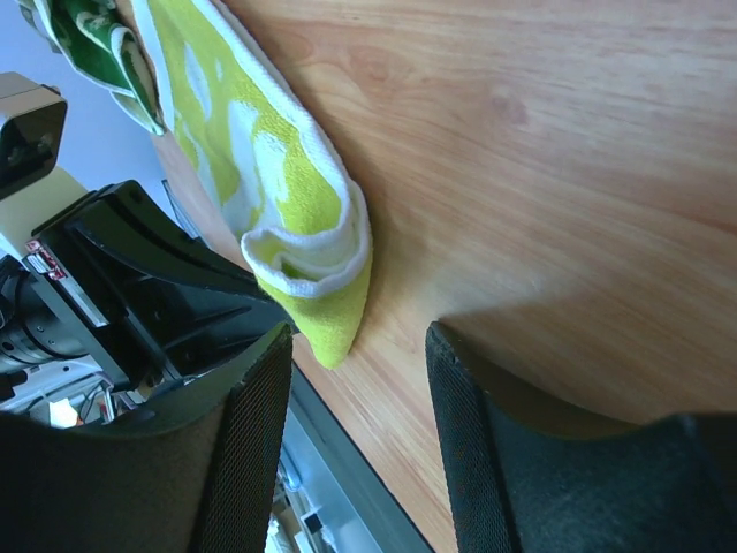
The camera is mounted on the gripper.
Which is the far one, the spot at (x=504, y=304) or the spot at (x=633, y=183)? The spot at (x=504, y=304).
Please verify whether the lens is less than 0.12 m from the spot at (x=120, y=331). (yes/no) No.
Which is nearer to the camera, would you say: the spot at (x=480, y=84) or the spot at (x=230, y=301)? The spot at (x=480, y=84).
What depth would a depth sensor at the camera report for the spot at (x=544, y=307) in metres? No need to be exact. 0.10 m.
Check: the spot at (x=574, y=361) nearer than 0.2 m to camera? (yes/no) Yes.
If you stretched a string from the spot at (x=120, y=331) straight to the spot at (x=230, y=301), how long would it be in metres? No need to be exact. 0.06 m.
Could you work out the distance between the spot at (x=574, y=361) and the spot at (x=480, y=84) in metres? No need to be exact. 0.06 m.
